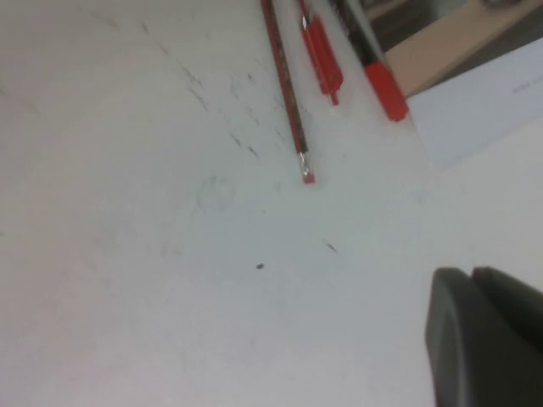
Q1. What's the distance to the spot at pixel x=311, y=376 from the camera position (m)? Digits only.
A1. 0.328

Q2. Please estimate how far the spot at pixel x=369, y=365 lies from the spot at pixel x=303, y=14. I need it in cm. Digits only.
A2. 23.6

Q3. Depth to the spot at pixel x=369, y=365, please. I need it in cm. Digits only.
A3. 33.8

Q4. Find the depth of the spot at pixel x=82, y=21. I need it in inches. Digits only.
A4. 12.2

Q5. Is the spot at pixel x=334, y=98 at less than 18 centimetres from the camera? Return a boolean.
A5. false

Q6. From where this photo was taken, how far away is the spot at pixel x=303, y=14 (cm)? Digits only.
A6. 34.2

